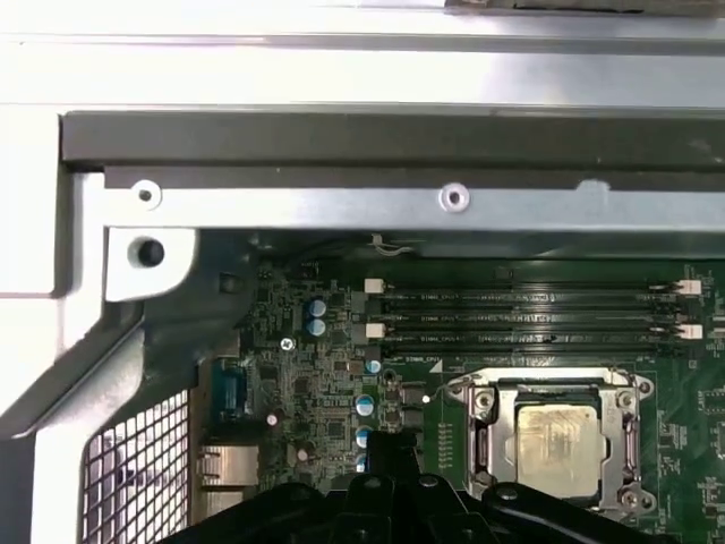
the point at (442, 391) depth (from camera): 219 millimetres
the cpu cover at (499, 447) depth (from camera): 212 millimetres
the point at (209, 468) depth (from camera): 187 millimetres
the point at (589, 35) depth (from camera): 252 millimetres
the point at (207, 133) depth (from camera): 72 millimetres
